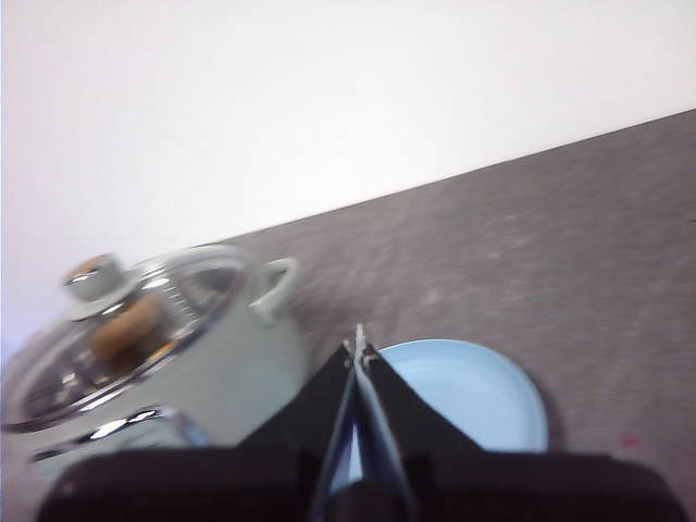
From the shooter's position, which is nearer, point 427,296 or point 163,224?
point 427,296

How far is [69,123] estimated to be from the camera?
0.917 metres

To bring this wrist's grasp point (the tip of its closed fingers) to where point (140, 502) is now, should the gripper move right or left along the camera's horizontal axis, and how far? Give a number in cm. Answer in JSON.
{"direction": "left", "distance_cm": 2.3}

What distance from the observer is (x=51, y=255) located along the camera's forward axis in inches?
44.57

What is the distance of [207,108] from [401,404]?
2.762ft

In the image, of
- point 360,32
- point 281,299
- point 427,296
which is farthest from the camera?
point 360,32

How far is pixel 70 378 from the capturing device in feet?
1.476

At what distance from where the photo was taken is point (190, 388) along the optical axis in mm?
344

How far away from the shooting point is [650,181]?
54.7 centimetres

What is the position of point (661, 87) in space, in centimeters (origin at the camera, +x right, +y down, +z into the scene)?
(40.5, -22.9, 65.4)

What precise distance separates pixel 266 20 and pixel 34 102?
49.5cm

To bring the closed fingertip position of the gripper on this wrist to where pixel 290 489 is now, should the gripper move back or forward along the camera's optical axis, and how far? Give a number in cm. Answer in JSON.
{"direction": "back", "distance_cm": 8.1}

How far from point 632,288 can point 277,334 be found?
0.301 metres

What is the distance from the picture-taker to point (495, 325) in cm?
44.5

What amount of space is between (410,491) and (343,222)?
0.758m

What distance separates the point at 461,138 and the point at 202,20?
439mm

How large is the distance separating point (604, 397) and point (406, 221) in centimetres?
42.3

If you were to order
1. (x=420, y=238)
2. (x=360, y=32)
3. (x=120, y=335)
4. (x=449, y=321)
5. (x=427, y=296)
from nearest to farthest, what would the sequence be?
(x=120, y=335) < (x=449, y=321) < (x=427, y=296) < (x=420, y=238) < (x=360, y=32)

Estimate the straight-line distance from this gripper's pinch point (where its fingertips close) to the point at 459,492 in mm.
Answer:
81

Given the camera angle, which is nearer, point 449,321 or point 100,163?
point 449,321

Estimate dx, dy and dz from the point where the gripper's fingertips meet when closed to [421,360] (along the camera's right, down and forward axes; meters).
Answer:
(0.056, 0.062, 0.290)

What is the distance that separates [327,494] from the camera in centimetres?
8.6

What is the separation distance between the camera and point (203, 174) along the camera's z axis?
92.0 cm

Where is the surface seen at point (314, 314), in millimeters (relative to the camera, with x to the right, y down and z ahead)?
(-51, 67, 593)

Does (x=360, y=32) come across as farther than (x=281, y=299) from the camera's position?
Yes

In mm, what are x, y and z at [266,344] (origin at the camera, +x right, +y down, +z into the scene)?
(-73, 69, 400)

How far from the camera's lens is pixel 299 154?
85.0cm
